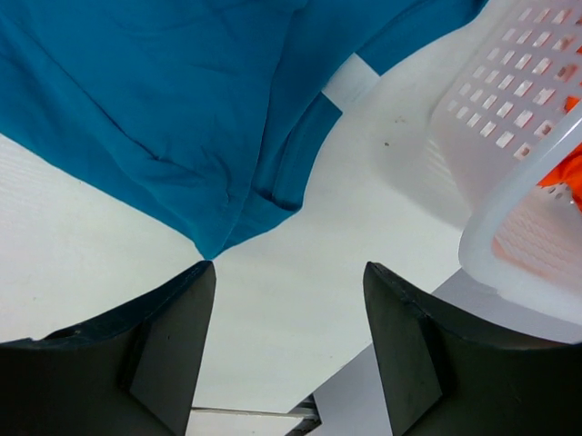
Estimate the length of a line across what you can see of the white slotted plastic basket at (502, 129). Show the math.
Real size ≈ 14.8 cm
Opposite edges: (506, 19), (506, 297)
Apparent size = 297 − 19 = 278 px
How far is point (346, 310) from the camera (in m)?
0.34
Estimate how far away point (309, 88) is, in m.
0.18
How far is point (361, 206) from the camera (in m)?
0.26
